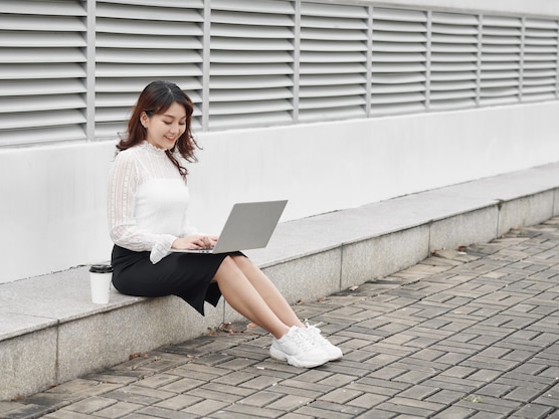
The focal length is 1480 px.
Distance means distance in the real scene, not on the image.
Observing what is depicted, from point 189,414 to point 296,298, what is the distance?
2948 millimetres

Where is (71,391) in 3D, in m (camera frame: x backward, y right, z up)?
(-6.98, -0.98, -0.86)

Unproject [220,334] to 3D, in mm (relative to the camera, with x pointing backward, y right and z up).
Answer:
(-8480, -337, -714)

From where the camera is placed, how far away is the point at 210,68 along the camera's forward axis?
33.9ft

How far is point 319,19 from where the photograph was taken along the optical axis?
11908 millimetres

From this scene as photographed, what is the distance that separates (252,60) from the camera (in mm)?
10906

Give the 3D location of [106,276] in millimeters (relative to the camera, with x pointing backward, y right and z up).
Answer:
(-7377, -864, -335)

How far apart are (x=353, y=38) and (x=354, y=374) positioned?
5.50 metres

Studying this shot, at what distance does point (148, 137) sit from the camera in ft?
26.0

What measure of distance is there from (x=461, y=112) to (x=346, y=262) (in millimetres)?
4867

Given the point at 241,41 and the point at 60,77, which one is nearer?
the point at 60,77

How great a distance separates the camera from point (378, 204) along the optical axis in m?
12.6

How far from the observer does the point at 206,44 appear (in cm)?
1016

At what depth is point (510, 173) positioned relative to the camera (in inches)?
622

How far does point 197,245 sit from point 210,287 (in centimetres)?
40

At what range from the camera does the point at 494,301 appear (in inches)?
386

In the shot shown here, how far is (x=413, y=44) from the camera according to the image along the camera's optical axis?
13700mm

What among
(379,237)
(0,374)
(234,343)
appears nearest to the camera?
(0,374)

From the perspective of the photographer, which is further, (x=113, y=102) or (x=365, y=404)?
(x=113, y=102)

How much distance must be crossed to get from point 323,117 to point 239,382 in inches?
201

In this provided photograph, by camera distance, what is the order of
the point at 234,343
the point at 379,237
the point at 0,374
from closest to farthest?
the point at 0,374, the point at 234,343, the point at 379,237

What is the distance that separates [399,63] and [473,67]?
6.11 feet

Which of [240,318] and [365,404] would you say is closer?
[365,404]
